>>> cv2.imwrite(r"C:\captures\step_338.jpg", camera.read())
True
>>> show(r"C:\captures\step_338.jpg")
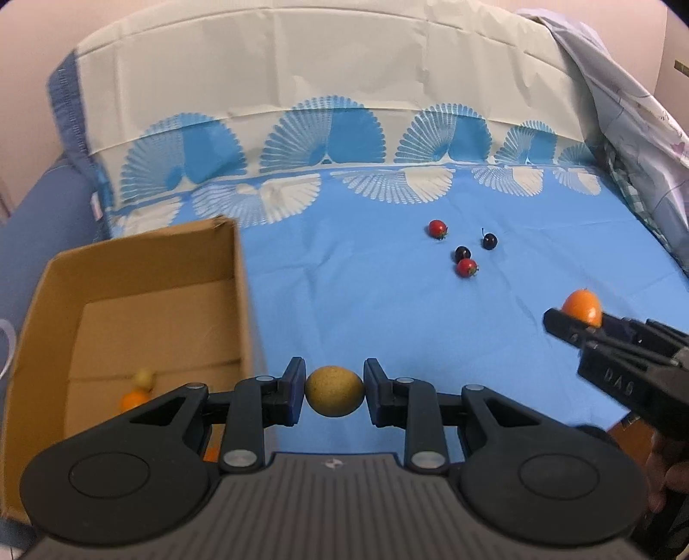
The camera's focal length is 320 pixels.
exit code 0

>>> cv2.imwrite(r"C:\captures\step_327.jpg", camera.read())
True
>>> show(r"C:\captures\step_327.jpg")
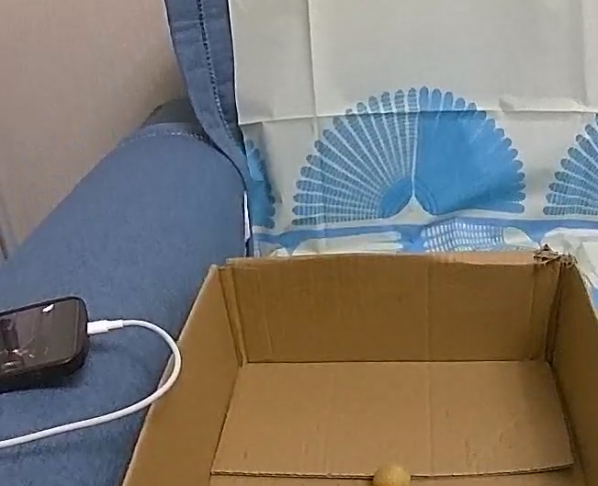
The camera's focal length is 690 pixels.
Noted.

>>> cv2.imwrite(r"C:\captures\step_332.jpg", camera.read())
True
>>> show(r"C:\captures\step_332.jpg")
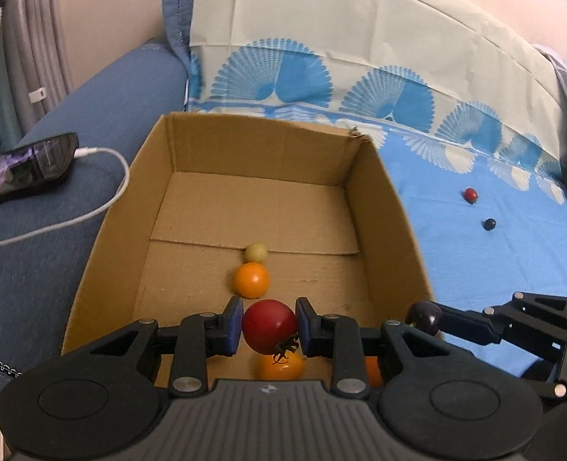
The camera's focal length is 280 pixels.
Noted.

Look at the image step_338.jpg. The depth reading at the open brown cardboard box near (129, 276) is 37 cm.
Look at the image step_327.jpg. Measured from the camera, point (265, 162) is 80 cm away.
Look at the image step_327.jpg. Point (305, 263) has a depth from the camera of 54 cm.
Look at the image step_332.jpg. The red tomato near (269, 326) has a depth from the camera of 13 cm.
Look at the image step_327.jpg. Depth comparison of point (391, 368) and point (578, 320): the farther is point (391, 368).
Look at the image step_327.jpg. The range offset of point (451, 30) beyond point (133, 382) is 33 cm.
